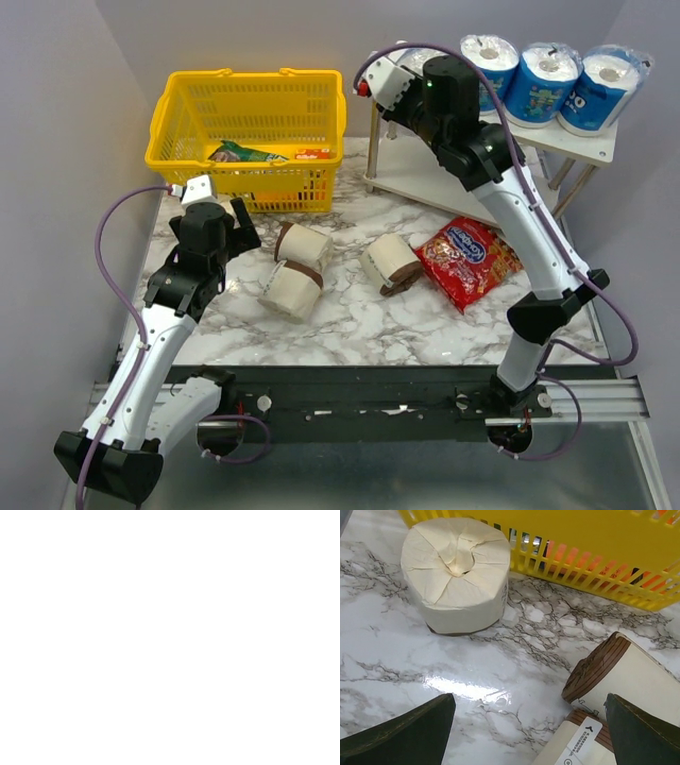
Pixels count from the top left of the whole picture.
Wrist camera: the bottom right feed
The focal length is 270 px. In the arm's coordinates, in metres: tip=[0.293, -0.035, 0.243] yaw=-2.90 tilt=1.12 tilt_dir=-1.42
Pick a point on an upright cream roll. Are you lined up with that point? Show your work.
Upright cream roll: pixel (456, 573)
Spot straight below the gripper: (502, 720)
Error right in the picture ≈ -0.061 m
Error up in the picture ≈ 0.147 m
Picture right, in the arm's axes = (cos(yaw), sin(yaw)) = (cos(-2.90), sin(-2.90)) = (-0.971, -0.239)
Picture up, in the arm's axes = (-sin(yaw), cos(yaw)) = (0.239, -0.971)
Move = error right · picture right + error up · picture up = -0.061 · (-0.971, -0.239) + 0.147 · (0.239, -0.971) = (0.094, -0.128) m
Goal = tip + move = (0.293, -0.035) + (0.094, -0.128) = (0.387, -0.163) m
Distance to move = √(0.094² + (-0.128)²) = 0.159 m
Lined up (within 0.02 m)? 0.159 ≥ 0.02, so no
